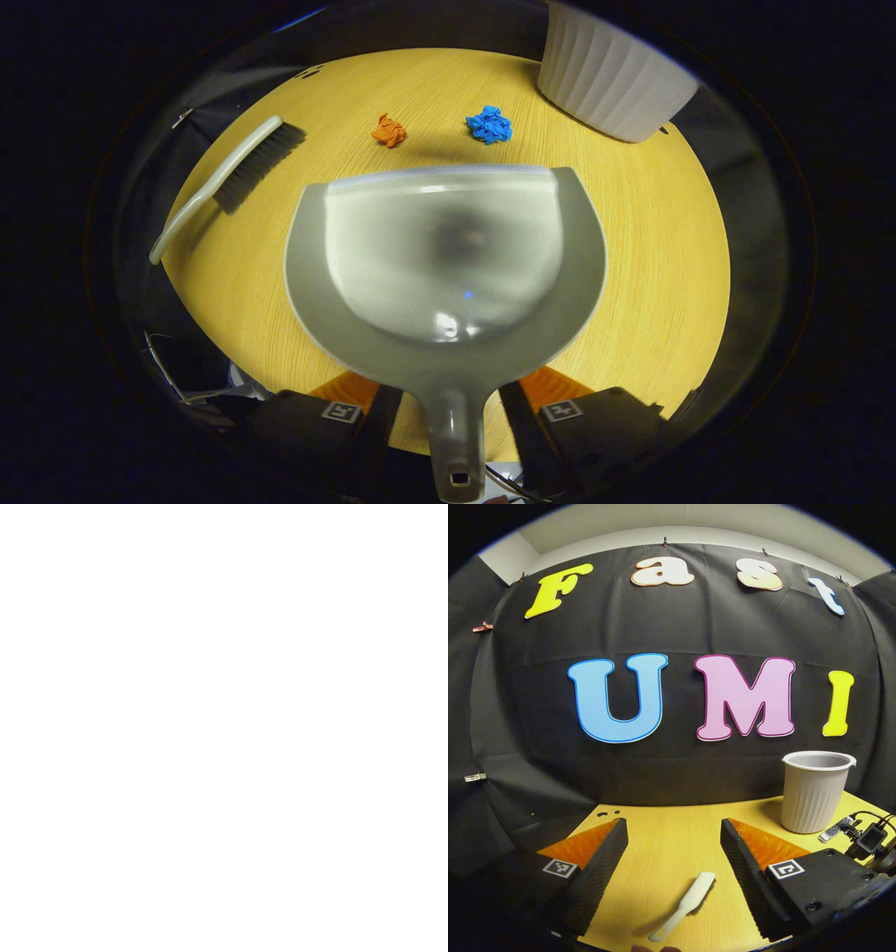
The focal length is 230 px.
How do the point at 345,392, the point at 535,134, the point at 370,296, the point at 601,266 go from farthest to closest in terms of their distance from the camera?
the point at 535,134 > the point at 370,296 > the point at 601,266 > the point at 345,392

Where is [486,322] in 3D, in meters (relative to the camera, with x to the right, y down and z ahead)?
(0.025, 0.050, 0.144)

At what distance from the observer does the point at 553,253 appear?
0.502 ft

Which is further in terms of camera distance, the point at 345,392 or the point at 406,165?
the point at 406,165

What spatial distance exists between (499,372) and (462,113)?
264mm

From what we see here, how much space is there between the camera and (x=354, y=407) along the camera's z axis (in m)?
0.067

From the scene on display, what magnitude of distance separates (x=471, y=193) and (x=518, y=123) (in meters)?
0.127

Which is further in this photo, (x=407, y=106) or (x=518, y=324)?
(x=407, y=106)

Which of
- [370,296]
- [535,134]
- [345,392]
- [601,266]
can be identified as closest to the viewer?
[345,392]

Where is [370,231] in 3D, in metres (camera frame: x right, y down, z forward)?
(-0.060, -0.022, 0.160)

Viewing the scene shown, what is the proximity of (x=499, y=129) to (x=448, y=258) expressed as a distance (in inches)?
5.46

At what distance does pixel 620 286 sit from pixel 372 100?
360 mm

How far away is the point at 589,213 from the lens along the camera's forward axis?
138mm

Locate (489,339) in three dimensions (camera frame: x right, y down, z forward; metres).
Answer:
(0.026, 0.062, 0.138)

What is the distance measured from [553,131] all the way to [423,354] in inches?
10.56

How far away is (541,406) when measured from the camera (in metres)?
0.070

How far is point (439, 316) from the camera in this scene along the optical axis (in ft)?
0.484

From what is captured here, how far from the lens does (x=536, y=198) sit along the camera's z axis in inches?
6.25

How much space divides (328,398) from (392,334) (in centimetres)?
7.4

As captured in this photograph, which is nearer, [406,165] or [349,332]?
[349,332]

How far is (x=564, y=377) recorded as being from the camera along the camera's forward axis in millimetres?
94

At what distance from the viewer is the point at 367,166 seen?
177mm

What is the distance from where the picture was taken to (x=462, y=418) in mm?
83
